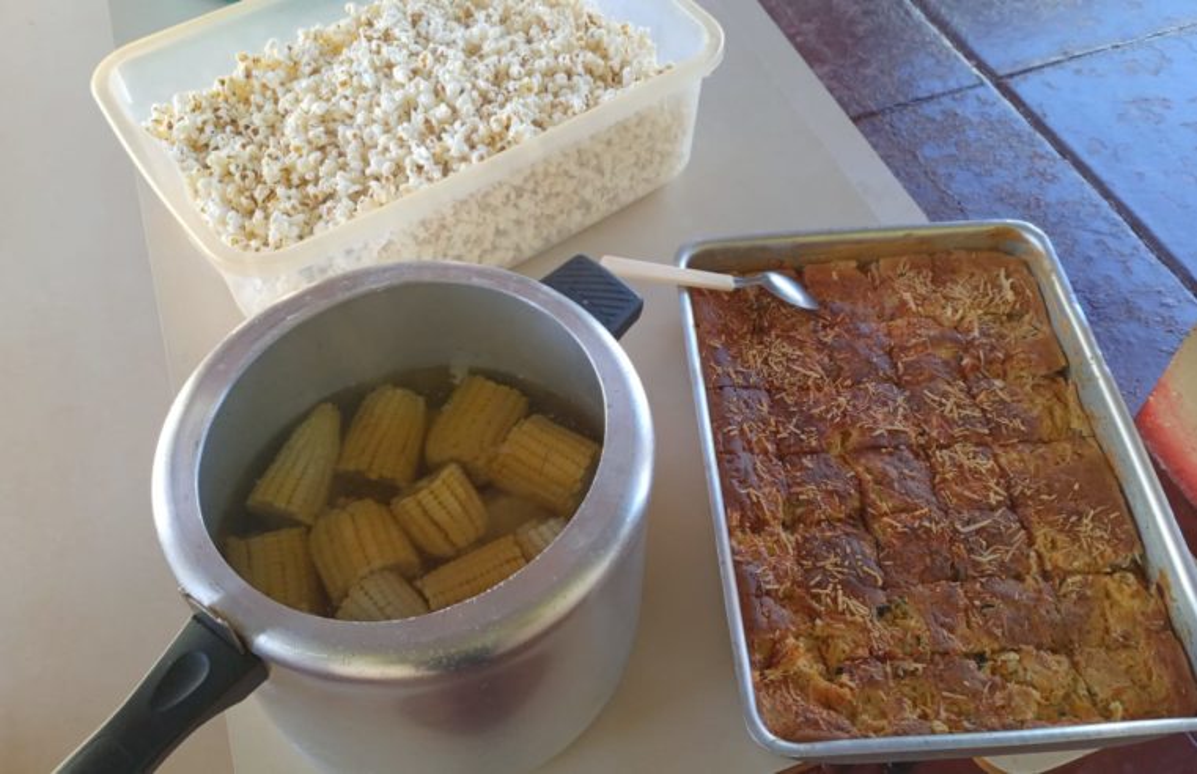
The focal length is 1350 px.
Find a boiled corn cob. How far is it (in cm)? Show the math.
Location: (301, 469)
Edge pixels: (271, 516), (335, 406)
Size in pixels = sqrt((335 - 271)^2 + (516 - 406)^2) = 127 px
Real size ≈ 6.6 cm
Distance from the camera = focal length * real size / size in pixels = 1350 * 6.6 / 127 = 70.2 cm
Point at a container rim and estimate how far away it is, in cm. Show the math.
Location: (453, 622)
Edge pixels: (161, 532), (651, 466)
Size in pixels = sqrt((651 - 161)^2 + (532 - 466)^2) = 494 px
Real size ≈ 22.1 cm
Distance from the camera = focal length * real size / size in pixels = 1350 * 22.1 / 494 = 60.4 cm
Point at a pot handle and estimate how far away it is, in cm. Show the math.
Location: (596, 293)
Edge pixels: (559, 266), (636, 320)
Size in pixels = sqrt((636 - 559)^2 + (320 - 266)^2) = 94 px
Real size ≈ 5.1 cm
Distance from the camera = focal length * real size / size in pixels = 1350 * 5.1 / 94 = 73.2 cm
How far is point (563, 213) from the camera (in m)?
0.907
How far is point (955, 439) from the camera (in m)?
0.849
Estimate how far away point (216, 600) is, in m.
0.584
